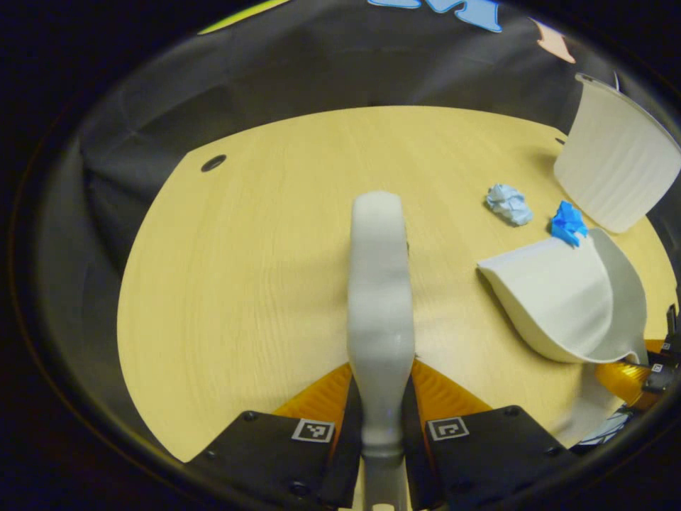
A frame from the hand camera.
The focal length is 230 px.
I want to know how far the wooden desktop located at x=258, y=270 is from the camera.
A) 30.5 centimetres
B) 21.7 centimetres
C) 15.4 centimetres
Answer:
B) 21.7 centimetres
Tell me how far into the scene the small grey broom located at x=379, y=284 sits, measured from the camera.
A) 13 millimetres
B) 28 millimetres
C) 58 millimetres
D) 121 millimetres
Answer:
D) 121 millimetres
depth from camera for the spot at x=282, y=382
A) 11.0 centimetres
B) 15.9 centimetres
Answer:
B) 15.9 centimetres
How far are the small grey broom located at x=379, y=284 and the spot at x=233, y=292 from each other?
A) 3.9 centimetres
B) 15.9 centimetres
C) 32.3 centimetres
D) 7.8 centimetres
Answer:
B) 15.9 centimetres
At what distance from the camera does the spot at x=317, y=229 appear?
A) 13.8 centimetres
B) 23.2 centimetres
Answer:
B) 23.2 centimetres
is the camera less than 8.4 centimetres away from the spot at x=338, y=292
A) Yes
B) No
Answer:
B) No
